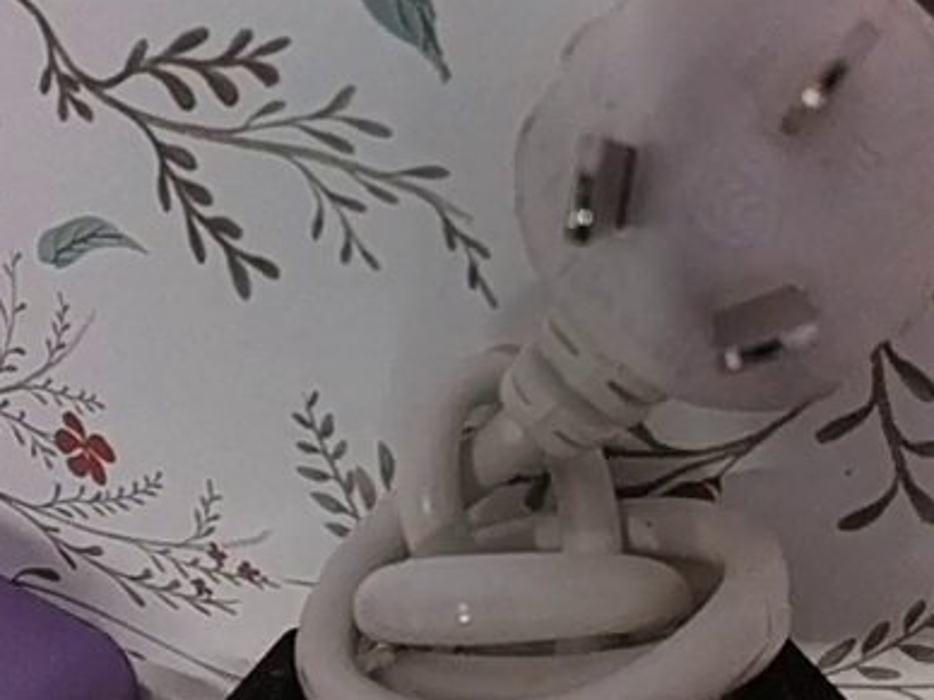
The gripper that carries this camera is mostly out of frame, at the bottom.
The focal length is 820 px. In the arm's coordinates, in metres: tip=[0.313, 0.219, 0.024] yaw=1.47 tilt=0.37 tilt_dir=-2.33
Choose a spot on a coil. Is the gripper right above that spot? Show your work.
Coil: at (550, 636)
Where the gripper would land: (526, 665)
Offset right in the image ≈ 0.006 m
Offset up in the image ≈ 0.014 m
Image right, in the arm's axes = (cos(yaw), sin(yaw)) = (cos(1.47), sin(1.47)) = (0.101, 0.995)
Image up, in the arm's axes = (-sin(yaw), cos(yaw)) = (-0.995, 0.101)
Move = offset right × image right + offset up × image up = 0.006 × (0.101, 0.995) + 0.014 × (-0.995, 0.101) = (-0.013, 0.007) m
Target = tip + move = (0.313, 0.219) + (-0.013, 0.007) = (0.300, 0.226) m
Distance to move = √((-0.013)² + 0.007²) = 0.015 m
Lined up (within 0.02 m)? 0.015 < 0.02, so yes
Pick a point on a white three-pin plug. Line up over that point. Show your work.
White three-pin plug: at (754, 186)
Where the gripper would land: (526, 665)
Offset right in the image ≈ 0.023 m
Offset up in the image ≈ 0.062 m
Image right, in the arm's axes = (cos(yaw), sin(yaw)) = (cos(1.47), sin(1.47)) = (0.101, 0.995)
Image up, in the arm's axes = (-sin(yaw), cos(yaw)) = (-0.995, 0.101)
Move = offset right × image right + offset up × image up = 0.023 × (0.101, 0.995) + 0.062 × (-0.995, 0.101) = (-0.059, 0.029) m
Target = tip + move = (0.313, 0.219) + (-0.059, 0.029) = (0.254, 0.248) m
Distance to move = √((-0.059)² + 0.029²) = 0.066 m
Lined up already (within 0.02 m)? 0.066 ≥ 0.02, so no
